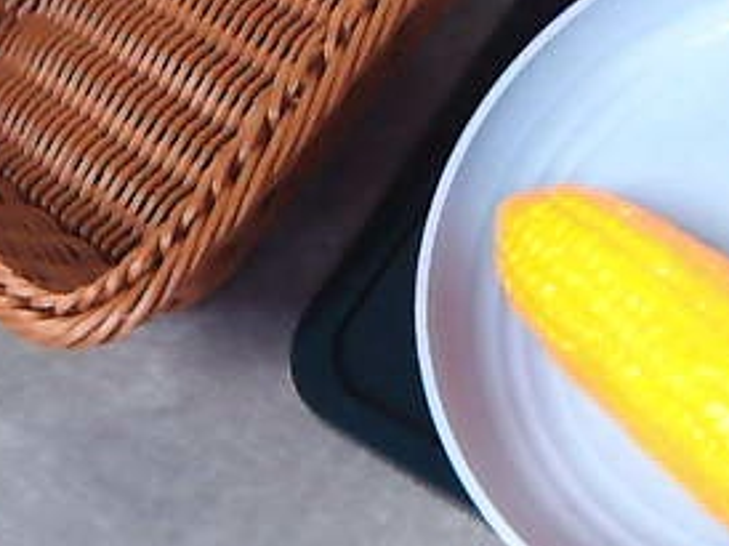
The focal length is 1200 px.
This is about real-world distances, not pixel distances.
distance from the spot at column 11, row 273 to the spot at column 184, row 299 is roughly 2.2 inches
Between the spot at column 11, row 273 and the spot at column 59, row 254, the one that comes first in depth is the spot at column 11, row 273.
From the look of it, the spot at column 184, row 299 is 13.6 inches from the camera.
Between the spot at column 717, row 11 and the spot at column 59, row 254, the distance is 7.6 inches.
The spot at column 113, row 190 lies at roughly 14.8 inches from the camera.
